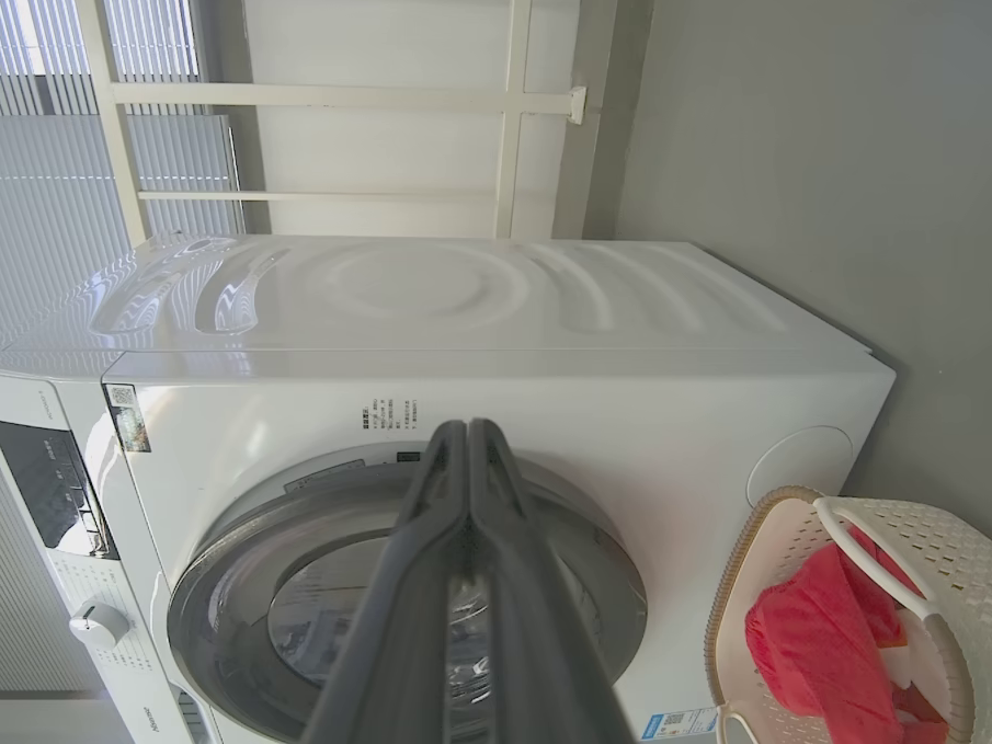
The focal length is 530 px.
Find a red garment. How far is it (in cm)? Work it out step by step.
Pixel: (819, 621)
Endpoints: (772, 692), (904, 635)
Span in pixels = √((904 - 772)² + (692 - 635)²) = 144 px
True span ≈ 10.8 cm
Distance from the camera = focal length × true span / span in pixels = 530 × 10.8 / 144 = 39.8 cm
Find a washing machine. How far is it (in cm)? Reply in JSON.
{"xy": [215, 405], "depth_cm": 41.7}
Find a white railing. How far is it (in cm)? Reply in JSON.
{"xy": [508, 101], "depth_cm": 103.5}
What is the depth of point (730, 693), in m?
0.511
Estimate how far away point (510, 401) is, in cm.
43.0
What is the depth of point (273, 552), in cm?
44.2
